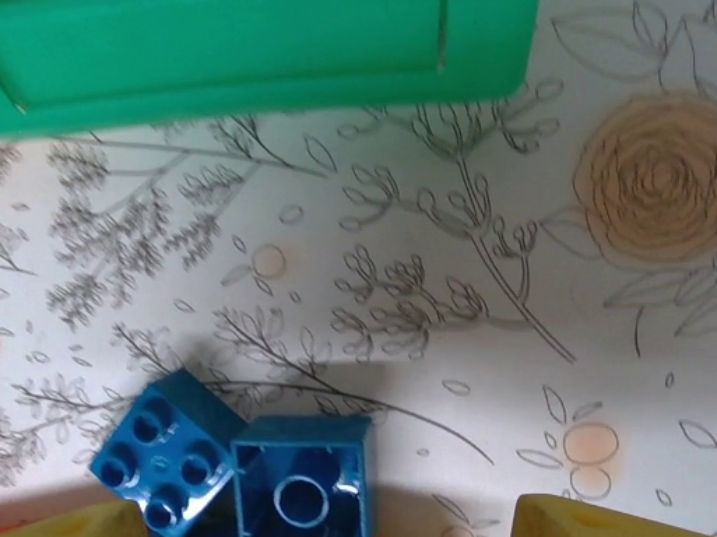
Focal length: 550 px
(1) From the wrist camera's view, toward which side should the green plastic bin @ 25,56 be moved to get in line with the gripper? Answer in JSON.
Solution: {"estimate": "right"}
(2) Suppose the gripper extends 30 mm forward. Do the fingertips end up short of the point level with the green plastic bin @ 25,56? Answer in JSON.
Solution: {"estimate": true}
